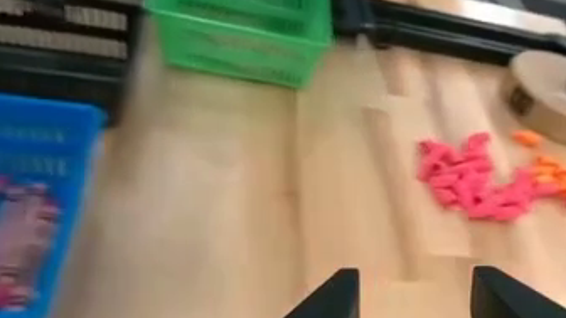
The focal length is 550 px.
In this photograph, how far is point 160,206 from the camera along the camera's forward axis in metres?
0.39

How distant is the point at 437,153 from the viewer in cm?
46.7

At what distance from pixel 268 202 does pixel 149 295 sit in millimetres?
110

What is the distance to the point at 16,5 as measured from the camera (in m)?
0.47

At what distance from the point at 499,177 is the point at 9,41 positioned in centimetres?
42.4

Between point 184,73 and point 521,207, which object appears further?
point 184,73

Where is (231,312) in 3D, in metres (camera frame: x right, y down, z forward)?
(-0.030, 0.092, 0.329)

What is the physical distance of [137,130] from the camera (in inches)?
17.24

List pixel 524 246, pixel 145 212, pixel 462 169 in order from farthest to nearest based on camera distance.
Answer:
pixel 462 169, pixel 524 246, pixel 145 212

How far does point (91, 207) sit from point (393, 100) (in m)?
0.30

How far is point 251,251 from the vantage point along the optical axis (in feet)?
1.21

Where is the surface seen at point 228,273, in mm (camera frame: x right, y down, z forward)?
(-33, 72, 350)

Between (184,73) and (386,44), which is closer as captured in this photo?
(184,73)

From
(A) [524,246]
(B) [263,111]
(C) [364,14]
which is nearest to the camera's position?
(A) [524,246]

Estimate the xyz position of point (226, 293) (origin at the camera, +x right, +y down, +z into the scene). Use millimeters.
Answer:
(-33, 83, 339)

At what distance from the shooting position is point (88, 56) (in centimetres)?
48.8

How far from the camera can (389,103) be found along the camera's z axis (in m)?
0.53

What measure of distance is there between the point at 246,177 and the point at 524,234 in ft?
0.75

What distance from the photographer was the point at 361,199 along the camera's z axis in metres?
0.42

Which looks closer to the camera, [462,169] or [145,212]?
[145,212]

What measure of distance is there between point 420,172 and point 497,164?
9.1 centimetres

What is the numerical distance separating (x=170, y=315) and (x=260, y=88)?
0.810 feet

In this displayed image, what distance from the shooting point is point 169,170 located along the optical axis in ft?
1.35
